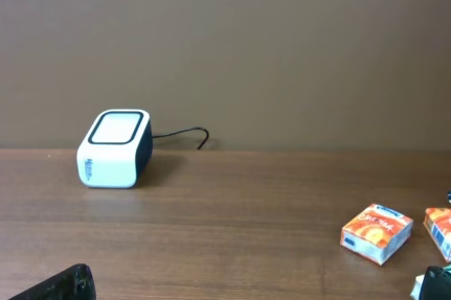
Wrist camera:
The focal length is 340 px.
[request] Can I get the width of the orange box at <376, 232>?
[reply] 58 mm
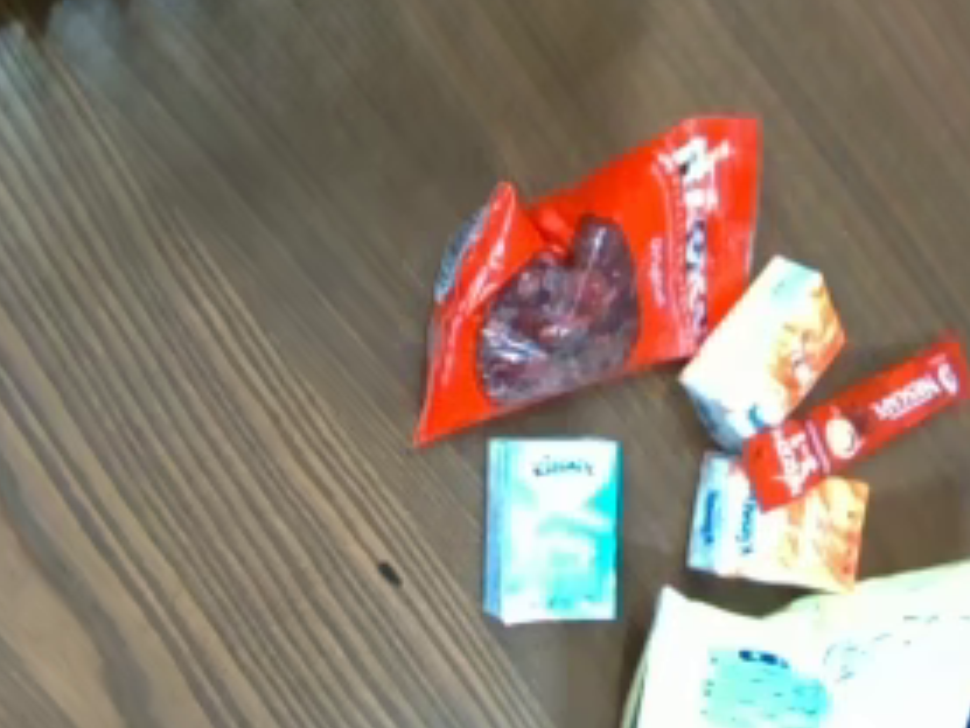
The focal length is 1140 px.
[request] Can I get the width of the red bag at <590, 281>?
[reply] 76 mm
